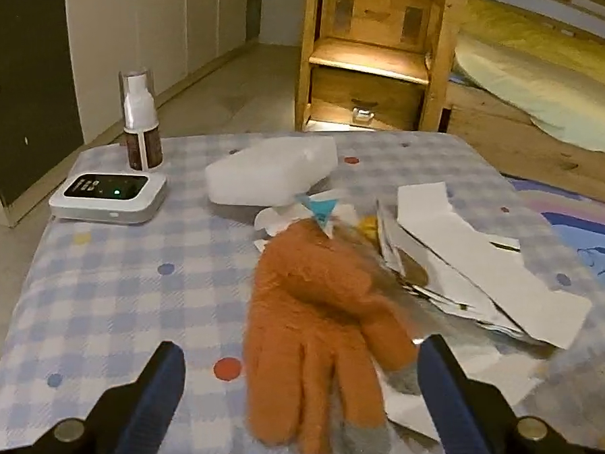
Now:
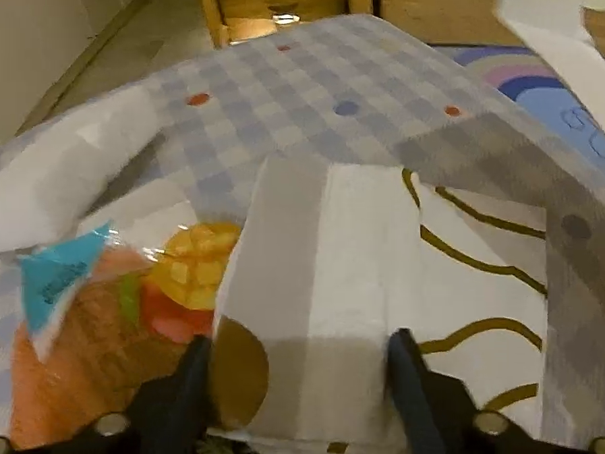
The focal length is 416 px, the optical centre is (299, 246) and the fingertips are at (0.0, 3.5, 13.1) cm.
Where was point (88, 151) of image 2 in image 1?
[307, 164]
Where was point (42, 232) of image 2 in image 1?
[274, 199]
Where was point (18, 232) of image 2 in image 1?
[253, 194]
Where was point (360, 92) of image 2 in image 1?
[451, 185]
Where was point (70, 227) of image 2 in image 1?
[294, 202]
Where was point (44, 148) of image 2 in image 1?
[279, 153]
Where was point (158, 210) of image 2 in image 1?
[345, 208]
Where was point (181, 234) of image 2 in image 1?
[367, 219]
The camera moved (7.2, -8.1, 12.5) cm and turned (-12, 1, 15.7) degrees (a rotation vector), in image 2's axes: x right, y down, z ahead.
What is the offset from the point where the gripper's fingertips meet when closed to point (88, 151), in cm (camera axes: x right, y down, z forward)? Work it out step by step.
Match in image 1: (307, 164)
Lens distortion: too large to triangulate
Estimated depth ≈ 16.3 cm
Right of the camera ≈ -9.3 cm
Down from the camera ≈ -4.2 cm
Offset = (right, down, depth) − fingertips = (-9.3, -4.2, 16.3) − (0.0, 3.5, 13.1) = (-9.3, -7.7, 3.2) cm
Between the fingers? no
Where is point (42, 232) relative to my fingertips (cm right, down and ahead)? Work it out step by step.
Match in image 1: (274, 199)
Lens distortion: too large to triangulate
Estimated depth ≈ 15.0 cm
Right of the camera ≈ -10.8 cm
Down from the camera ≈ -0.6 cm
Offset = (right, down, depth) − fingertips = (-10.8, -0.6, 15.0) − (0.0, 3.5, 13.1) = (-10.8, -4.1, 1.9) cm
Between the fingers? no
